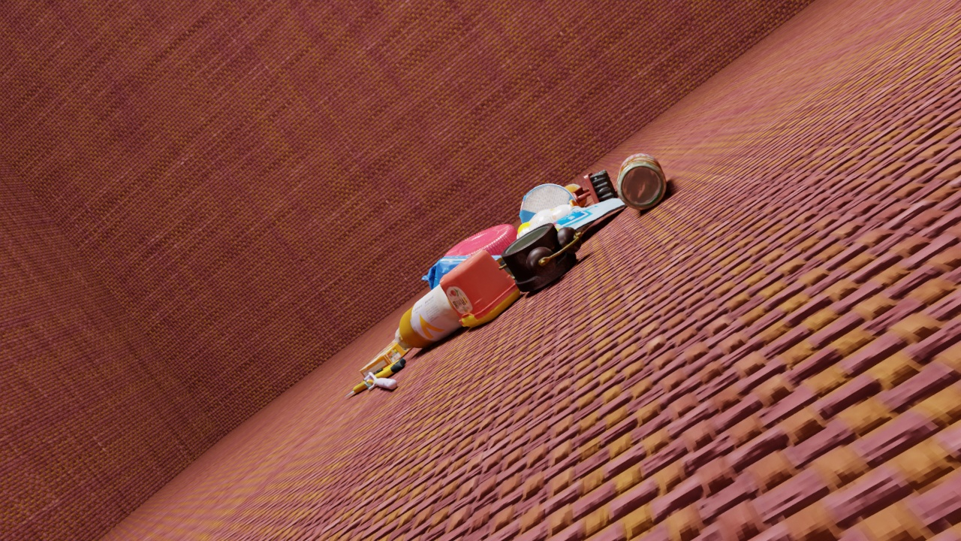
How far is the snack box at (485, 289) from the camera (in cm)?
90.4
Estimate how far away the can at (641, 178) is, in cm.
87.1
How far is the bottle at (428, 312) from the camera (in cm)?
102.2
